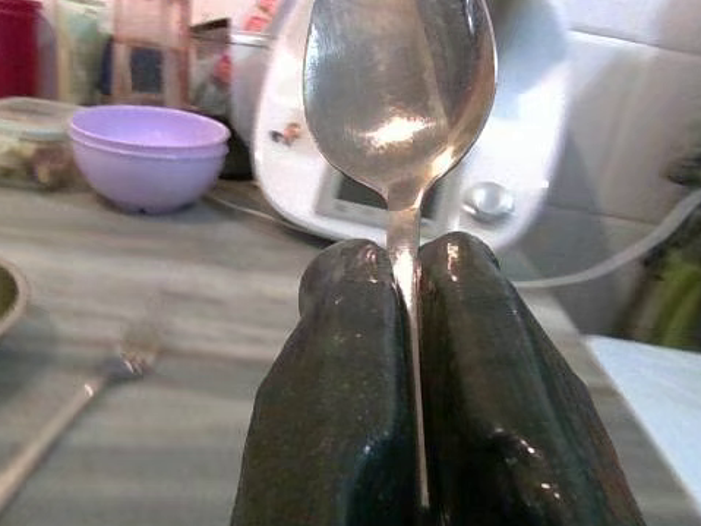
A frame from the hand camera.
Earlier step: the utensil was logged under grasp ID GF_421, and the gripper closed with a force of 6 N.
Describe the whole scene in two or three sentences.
A dark two-fingered gripper holds a shiny metal spoon upright above a grey, streaky countertop. A fork lies on the counter to the left, with stacked purple bowls and a clear container behind it. A white appliance with a knob and a small dark display stands against a tiled wall.

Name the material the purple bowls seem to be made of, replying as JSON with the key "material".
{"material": "plastic"}

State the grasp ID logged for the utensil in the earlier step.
The grasp ID logged for the utensil was GF_421.

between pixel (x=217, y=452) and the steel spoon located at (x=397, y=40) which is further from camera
pixel (x=217, y=452)

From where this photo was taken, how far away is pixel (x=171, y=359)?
0.325 m

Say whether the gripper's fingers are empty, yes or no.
No, they hold a spoon.

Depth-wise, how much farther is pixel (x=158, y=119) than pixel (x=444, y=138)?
0.472 m

